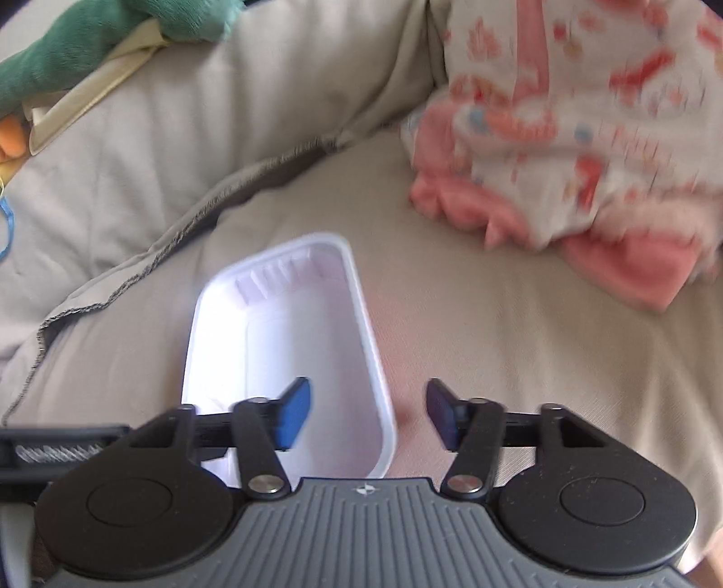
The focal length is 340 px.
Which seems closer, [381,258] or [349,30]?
[381,258]

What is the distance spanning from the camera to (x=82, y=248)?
380mm

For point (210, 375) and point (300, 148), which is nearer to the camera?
point (210, 375)

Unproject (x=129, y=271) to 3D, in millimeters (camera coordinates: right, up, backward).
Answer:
(-339, 49, -393)

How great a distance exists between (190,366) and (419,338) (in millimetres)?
131

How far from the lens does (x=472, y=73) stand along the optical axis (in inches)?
11.54

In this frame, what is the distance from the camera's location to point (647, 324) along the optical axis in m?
0.150

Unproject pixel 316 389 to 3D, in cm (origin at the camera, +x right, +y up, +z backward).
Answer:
(-2.9, -4.8, -19.1)

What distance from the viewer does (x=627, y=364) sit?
0.143 m

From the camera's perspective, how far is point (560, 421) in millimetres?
81

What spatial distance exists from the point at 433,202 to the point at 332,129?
278 mm

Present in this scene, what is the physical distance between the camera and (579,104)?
0.600 feet

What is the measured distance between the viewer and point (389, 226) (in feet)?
0.899

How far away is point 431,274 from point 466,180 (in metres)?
0.095

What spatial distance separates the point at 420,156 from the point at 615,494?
1.011 feet

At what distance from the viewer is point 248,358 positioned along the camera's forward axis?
0.219m

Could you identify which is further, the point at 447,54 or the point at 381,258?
the point at 447,54
